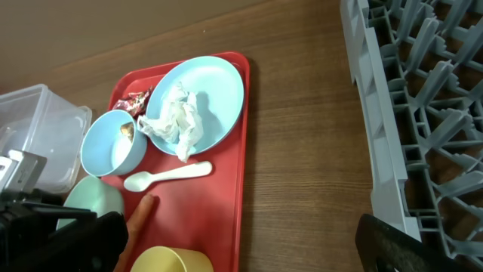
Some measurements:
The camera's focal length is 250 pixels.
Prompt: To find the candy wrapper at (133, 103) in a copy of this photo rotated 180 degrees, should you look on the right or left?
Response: right

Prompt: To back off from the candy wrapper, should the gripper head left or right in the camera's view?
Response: right

